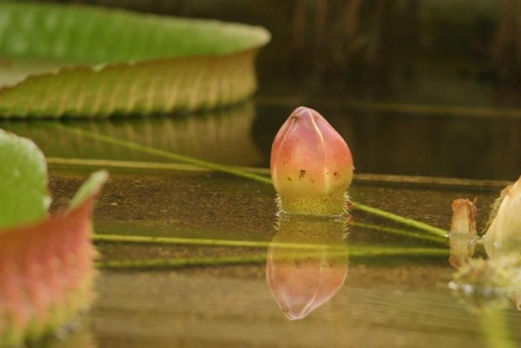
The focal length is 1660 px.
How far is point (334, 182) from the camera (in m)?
1.755
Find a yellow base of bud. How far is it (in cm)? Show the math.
Position in the image: (314, 205)
Edge pixels: (278, 205), (346, 205)
Size in the image = 346 - 278 = 68 px
Real size ≈ 7.5 cm
Distance from the camera = focal length × real size / size in the image = 1660 × 7.5 / 68 = 183.1 cm
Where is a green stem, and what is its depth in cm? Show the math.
Position in the image: (248, 176)
Edge pixels: (63, 127), (446, 231)
Size in the image = √((446 - 63)² + (231 - 127)²) = 397 px
Real size ≈ 51.5 cm
Distance from the camera = focal length × real size / size in the image = 1660 × 51.5 / 397 = 215.3 cm
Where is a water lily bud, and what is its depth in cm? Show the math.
Position in the image: (310, 166)
Edge pixels: (301, 106), (319, 214)
Size in the image = √((319 - 301)² + (214 - 106)²) = 109 px
Real size ≈ 11.6 cm
Distance from the camera = focal length × real size / size in the image = 1660 × 11.6 / 109 = 176.7 cm
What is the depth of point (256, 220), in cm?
180.6
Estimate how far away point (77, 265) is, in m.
1.341
